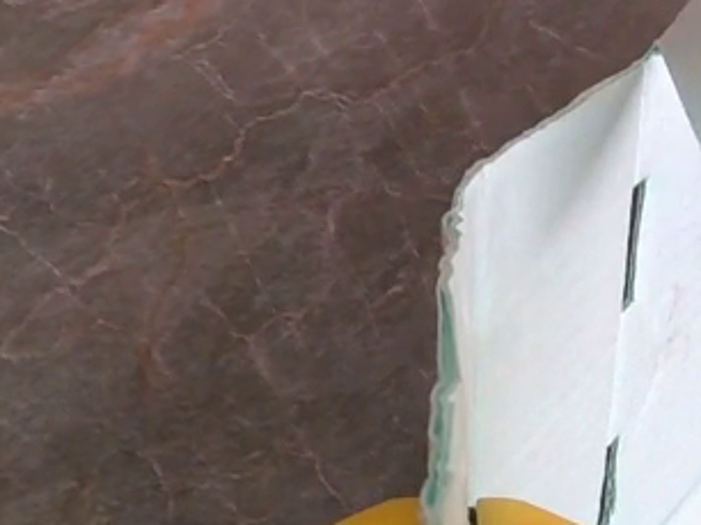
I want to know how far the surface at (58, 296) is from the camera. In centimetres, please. Maybe 16.7 cm.
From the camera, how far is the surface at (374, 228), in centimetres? 19.6 cm.
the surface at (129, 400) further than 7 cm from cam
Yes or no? yes
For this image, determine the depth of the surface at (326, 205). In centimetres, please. 19.2 cm from the camera.
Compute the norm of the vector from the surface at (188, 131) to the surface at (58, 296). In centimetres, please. Straight line: 4.1 cm.
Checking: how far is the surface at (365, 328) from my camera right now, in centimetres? About 19.0 cm from the camera.
